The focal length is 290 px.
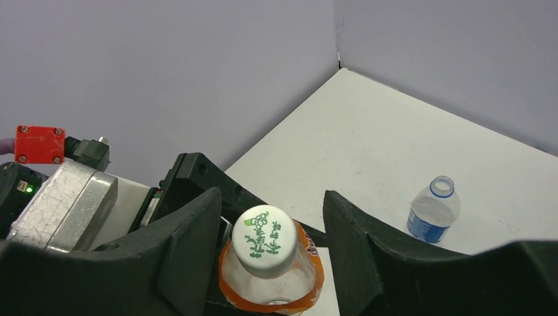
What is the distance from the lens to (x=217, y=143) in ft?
2.46

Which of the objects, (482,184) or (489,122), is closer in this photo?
(482,184)

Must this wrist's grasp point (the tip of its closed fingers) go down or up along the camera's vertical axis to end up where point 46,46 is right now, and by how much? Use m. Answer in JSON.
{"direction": "up", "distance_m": 0.183}

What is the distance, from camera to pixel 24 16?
0.39m

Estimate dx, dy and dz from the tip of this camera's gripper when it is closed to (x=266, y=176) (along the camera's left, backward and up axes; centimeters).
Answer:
(2.5, -60.9, -3.2)

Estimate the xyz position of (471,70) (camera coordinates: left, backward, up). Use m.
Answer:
(-0.429, -0.622, 0.191)

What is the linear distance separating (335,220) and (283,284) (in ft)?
0.19

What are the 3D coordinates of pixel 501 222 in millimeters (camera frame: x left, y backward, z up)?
(-442, -555, -127)

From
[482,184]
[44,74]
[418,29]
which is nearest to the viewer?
[44,74]

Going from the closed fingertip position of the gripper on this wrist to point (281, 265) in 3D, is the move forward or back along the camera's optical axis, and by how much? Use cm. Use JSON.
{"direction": "back", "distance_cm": 2.8}

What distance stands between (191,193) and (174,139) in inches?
19.64

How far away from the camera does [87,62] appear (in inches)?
18.24

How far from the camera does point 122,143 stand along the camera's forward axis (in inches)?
22.65

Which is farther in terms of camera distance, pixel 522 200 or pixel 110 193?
pixel 522 200

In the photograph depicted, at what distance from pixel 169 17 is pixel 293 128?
0.43 meters

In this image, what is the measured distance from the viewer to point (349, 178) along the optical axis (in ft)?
2.28

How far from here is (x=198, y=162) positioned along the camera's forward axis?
0.19m

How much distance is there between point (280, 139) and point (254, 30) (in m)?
0.30

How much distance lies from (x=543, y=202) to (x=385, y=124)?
0.36m

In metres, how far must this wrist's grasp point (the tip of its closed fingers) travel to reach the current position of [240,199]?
0.06

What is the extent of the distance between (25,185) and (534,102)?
0.79 m

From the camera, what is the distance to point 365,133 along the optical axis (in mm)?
758

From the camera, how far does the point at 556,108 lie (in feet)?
1.80

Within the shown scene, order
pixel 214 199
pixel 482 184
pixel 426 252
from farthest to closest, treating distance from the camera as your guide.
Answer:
pixel 482 184
pixel 214 199
pixel 426 252

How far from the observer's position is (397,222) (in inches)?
23.81

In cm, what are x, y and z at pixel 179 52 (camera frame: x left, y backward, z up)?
(19.2, -56.2, 20.7)

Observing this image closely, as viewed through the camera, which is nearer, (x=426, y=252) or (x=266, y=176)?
(x=426, y=252)
